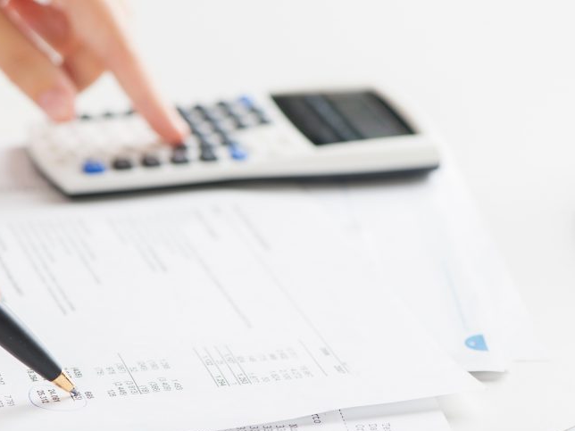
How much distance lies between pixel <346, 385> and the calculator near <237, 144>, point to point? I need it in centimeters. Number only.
20.5
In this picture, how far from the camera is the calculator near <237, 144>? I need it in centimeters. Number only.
64.9
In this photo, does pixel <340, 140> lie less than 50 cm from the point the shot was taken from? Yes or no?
No.
